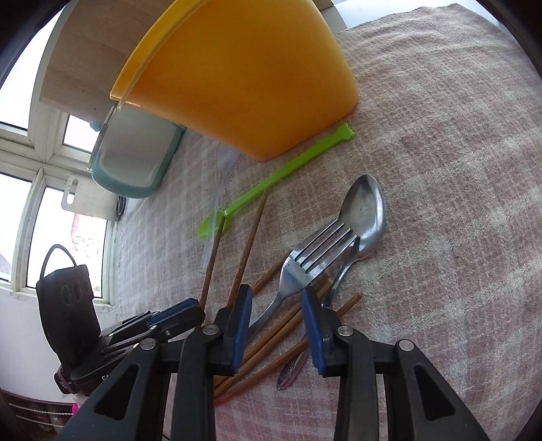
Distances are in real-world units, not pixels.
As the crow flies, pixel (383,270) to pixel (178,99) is 158 mm.
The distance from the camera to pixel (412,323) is 94 mm.
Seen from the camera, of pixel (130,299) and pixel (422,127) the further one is pixel (130,299).
